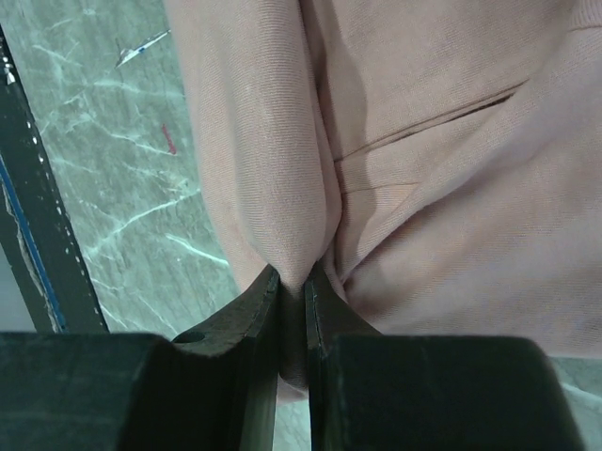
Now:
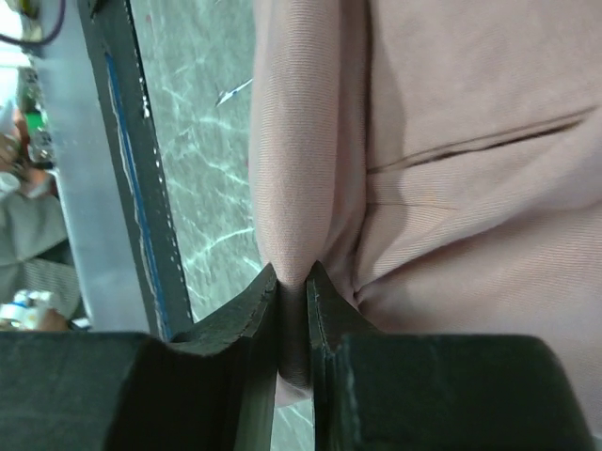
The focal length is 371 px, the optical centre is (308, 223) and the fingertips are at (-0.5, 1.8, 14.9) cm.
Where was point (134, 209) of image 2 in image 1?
[5, 198]
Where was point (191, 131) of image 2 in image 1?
[82, 97]
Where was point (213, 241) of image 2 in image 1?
[123, 222]
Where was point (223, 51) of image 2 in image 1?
[121, 1]
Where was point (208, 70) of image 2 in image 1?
[102, 24]
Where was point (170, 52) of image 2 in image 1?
[42, 1]
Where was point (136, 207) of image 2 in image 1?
[7, 195]
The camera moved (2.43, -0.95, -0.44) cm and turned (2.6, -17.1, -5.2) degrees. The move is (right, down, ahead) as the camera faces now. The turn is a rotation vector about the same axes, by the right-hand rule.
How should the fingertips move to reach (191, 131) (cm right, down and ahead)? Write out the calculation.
Same point in image 1: (82, 97)
Lens distortion: small
Without the rotation = (82, 97) rotated by (-2.6, 17.1, 5.2) degrees = (225, 116)
Shift in x = 225 − 191 = 34 px
Pixels from centre = 225 − 308 = -83 px
Depth = (focal length × move right − pixels from centre × move ahead) ÷ shift = (371 × 2.43 − (-83) × (-0.44)) ÷ 34 = (901.53 − 36.52) ÷ 34 = 865.01 ÷ 34 = 25.4 cm
Right of the camera = (x − centre x) × depth ÷ focal length = (191 − 308) × 25.4 ÷ 371 = -8.0 cm
Down from the camera = (y − centre y) × depth ÷ focal length = (131 − 223) × 25.4 ÷ 371 = -6.3 cm
From the fingertips = (right, down, depth) − fingertips = (-8.0, -6.3, 25.4) − (-0.5, 1.8, 14.9) = (-7.5, -8.1, 10.5) cm
Would closing now pinch that exact spot? no
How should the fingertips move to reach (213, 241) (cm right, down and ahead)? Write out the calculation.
Same point in image 1: (123, 222)
Lens distortion: small
Without the rotation = (123, 222) rotated by (-2.6, 17.1, 5.2) degrees = (246, 228)
Shift in x = 246 − 213 = 33 px
Pixels from centre = 246 − 308 = -62 px
Depth = (focal length × move right − pixels from centre × move ahead) ÷ shift = (371 × 2.43 − (-62) × (-0.44)) ÷ 33 = (901.53 − 27.28) ÷ 33 = 874.25 ÷ 33 = 26.5 cm
Right of the camera = (x − centre x) × depth ÷ focal length = (213 − 308) × 26.5 ÷ 371 = -6.8 cm
Down from the camera = (y − centre y) × depth ÷ focal length = (241 − 223) × 26.5 ÷ 371 = 1.3 cm
From the fingertips = (right, down, depth) − fingertips = (-6.8, 1.3, 26.5) − (-0.5, 1.8, 14.9) = (-6.3, -0.5, 11.6) cm
Would closing now pinch that exact spot? no
